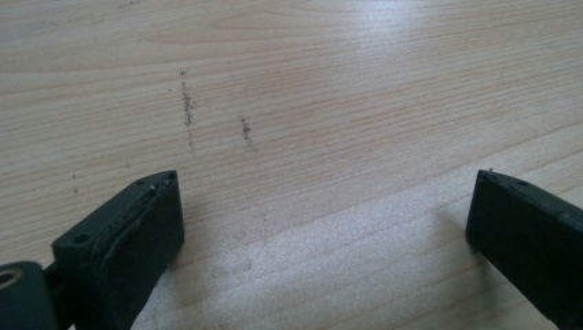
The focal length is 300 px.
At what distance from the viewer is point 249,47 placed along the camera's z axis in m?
0.135

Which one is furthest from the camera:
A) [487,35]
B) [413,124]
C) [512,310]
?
[487,35]

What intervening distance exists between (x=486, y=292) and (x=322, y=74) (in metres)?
0.097

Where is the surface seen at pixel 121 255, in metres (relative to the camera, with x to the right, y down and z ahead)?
(-0.035, 0.018, 0.060)

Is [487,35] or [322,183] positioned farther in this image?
[487,35]

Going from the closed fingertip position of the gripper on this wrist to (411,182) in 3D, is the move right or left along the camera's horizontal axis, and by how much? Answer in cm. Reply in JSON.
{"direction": "right", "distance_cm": 3.3}

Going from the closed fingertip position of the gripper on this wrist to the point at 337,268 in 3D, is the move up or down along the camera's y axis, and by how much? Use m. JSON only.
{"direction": "down", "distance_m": 0.025}

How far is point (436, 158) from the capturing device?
0.356 ft

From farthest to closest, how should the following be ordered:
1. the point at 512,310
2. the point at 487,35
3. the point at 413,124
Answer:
the point at 487,35 > the point at 413,124 > the point at 512,310

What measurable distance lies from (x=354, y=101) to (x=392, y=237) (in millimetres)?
56

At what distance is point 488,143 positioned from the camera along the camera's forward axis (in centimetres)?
11.1

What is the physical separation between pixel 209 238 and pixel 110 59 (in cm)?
9.7

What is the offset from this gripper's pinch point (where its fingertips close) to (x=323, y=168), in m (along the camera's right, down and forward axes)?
(0.002, -0.006, -0.006)

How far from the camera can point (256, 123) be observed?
0.117m

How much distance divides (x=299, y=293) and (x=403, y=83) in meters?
0.092

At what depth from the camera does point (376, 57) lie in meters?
0.131

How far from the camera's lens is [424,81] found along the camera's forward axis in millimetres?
125

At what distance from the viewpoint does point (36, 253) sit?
9.6 cm

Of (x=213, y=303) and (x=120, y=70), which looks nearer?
(x=213, y=303)

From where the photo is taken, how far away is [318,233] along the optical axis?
3.83 inches

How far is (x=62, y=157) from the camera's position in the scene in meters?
0.112

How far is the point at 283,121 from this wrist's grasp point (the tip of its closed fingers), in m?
0.028

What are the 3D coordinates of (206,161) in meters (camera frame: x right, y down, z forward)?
(-0.031, -0.001, 0.110)

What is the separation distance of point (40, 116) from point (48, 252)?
0.059 m

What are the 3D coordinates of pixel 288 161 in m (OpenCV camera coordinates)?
(-0.001, -0.001, 0.109)

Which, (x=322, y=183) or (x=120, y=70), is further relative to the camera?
(x=120, y=70)
